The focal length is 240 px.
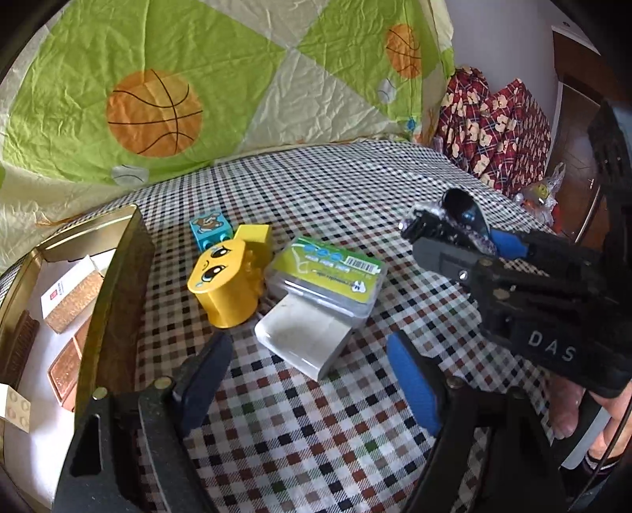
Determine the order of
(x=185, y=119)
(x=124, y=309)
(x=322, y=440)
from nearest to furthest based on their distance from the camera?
(x=322, y=440)
(x=124, y=309)
(x=185, y=119)

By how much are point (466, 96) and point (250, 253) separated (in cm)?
85.5

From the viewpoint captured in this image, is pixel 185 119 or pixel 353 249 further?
pixel 185 119

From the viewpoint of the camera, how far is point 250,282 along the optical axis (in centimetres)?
15.0

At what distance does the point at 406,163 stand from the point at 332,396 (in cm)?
44.8

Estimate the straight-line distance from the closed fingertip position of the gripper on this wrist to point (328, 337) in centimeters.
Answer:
1.2

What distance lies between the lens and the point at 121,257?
144 millimetres

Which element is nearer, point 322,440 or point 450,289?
point 322,440

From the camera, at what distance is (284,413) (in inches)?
4.67

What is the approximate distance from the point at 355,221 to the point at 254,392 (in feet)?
0.658

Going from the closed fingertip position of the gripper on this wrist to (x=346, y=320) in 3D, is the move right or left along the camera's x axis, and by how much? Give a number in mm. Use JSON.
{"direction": "right", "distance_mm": 23}

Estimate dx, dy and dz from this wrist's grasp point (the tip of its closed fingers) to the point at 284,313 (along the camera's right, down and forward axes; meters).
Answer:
(-0.014, -0.008, 0.014)

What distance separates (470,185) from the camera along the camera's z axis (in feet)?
1.233

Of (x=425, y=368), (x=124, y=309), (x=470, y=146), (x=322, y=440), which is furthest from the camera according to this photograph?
(x=470, y=146)

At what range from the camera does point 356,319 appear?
14.4 centimetres

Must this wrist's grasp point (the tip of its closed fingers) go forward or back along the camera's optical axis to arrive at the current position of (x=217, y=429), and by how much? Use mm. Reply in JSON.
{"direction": "back", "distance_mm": 23}

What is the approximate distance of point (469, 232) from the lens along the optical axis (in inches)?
4.97

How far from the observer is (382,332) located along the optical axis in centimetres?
15.9

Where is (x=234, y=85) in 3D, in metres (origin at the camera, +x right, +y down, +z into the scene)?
(-0.119, -0.298, 0.292)

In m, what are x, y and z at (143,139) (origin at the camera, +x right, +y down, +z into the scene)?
(-0.255, -0.200, 0.267)

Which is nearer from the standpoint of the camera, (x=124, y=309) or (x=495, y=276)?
(x=495, y=276)

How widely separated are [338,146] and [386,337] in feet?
1.412

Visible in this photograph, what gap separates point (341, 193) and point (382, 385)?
24.3 centimetres

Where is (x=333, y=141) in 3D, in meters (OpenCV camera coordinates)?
(0.054, -0.275, 0.464)

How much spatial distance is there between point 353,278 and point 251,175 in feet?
0.878

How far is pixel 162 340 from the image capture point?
0.147 meters

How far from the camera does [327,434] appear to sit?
4.32 inches
